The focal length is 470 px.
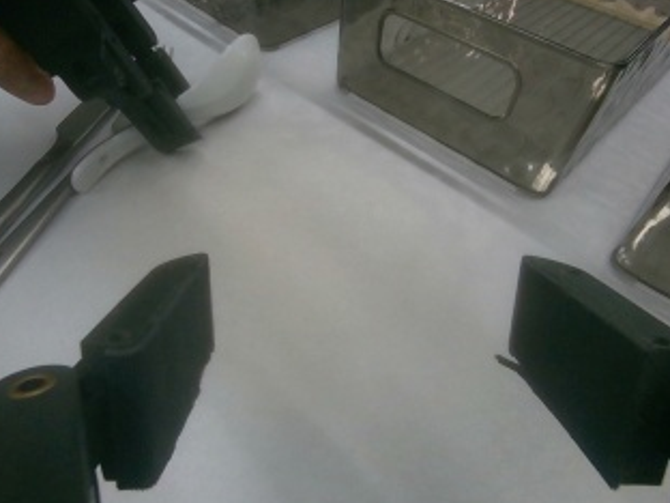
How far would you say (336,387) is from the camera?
0.583 feet

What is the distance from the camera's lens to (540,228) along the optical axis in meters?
0.236

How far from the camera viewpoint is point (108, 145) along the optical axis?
0.243m

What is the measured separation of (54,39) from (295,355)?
0.150 m

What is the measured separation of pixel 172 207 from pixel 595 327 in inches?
7.82

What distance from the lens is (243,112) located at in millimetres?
281

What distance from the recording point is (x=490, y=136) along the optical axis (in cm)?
24.4

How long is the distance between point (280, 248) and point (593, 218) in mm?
162

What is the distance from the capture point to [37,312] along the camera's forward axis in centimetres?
18.8

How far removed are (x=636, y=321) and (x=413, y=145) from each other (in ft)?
0.686

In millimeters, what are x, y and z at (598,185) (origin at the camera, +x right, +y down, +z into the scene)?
(144, -36, 260)

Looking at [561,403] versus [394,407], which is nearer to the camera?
[561,403]

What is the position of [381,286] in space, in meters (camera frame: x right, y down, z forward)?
(0.020, 0.016, 0.208)

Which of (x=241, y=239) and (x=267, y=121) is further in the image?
(x=267, y=121)

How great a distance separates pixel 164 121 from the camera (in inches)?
9.01

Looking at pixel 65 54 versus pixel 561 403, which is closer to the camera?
pixel 561 403

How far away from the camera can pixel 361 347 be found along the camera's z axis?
189mm

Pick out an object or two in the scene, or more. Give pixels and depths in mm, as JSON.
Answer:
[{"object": "spoon", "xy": [224, 69], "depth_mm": 269}]
